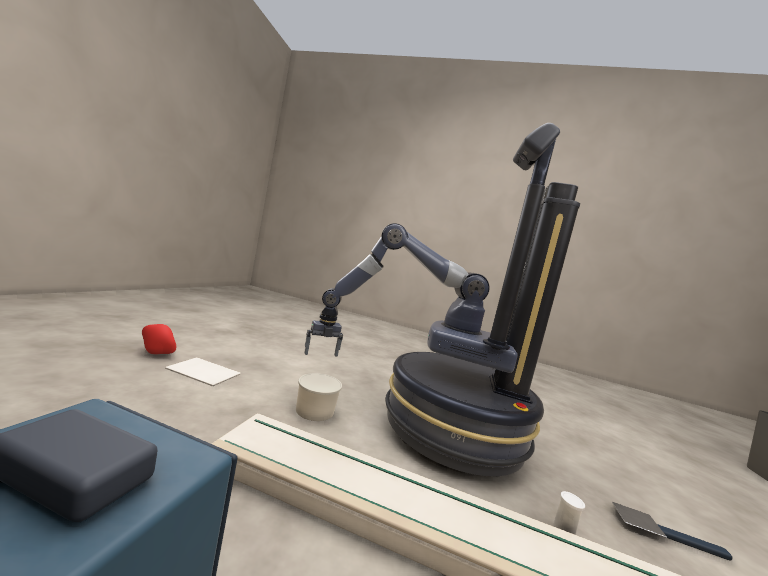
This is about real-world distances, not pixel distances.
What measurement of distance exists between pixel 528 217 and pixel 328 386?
0.937m

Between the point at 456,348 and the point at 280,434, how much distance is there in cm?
62.9

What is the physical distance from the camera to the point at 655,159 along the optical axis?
263.0 centimetres

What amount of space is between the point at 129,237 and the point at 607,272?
391.6 cm

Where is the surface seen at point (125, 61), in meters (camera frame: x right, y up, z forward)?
(-1.684, 1.476, 2.004)

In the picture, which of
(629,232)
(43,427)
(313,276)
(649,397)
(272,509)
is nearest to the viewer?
(43,427)

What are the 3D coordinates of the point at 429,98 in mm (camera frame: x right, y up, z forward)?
(456, 1900, 3085)

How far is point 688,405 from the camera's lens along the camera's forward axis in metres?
2.544

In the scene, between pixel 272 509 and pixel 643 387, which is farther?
pixel 643 387

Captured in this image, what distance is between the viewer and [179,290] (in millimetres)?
2682

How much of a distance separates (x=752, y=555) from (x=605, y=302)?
6.977 feet

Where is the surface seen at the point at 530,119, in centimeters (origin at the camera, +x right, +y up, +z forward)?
(136.3, 156.7, 286.1)

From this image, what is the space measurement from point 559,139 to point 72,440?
3.495 metres

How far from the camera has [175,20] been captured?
2233 mm

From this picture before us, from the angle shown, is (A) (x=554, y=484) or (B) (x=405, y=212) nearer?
(A) (x=554, y=484)

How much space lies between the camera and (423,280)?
316.6cm

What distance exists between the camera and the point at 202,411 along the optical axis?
1.063 meters

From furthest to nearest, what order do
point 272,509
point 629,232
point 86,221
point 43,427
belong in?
point 629,232, point 86,221, point 272,509, point 43,427

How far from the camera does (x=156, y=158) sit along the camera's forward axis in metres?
2.328

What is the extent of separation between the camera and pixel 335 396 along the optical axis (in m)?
1.178

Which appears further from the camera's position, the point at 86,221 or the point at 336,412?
the point at 86,221

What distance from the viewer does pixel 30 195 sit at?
1.727 metres

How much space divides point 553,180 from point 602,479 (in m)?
2.495
